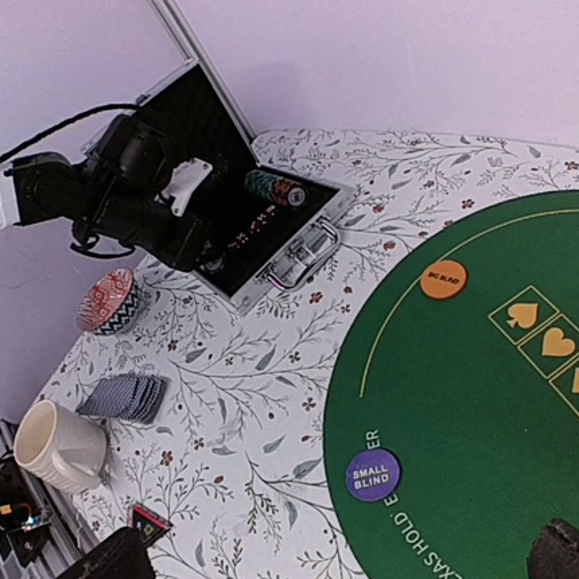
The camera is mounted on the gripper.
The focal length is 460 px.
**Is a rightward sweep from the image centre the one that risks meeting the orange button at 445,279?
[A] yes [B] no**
[A]

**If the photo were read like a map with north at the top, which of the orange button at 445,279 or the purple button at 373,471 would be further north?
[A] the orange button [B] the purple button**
[A]

